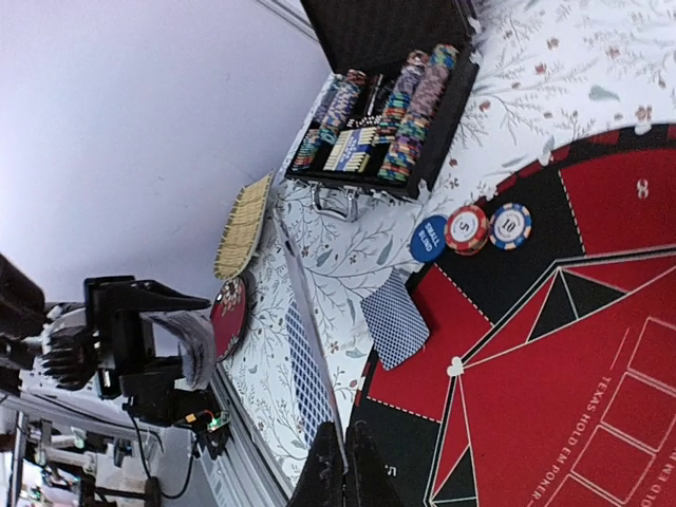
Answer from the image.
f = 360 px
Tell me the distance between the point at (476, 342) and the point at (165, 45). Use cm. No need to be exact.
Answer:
About 73 cm
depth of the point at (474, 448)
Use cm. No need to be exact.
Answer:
About 23 cm
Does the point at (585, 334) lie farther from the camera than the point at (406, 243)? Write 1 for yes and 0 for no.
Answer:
0
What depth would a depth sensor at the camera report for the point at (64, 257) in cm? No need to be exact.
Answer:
About 57 cm
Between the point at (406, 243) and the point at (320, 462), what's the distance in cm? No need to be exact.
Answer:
About 31 cm
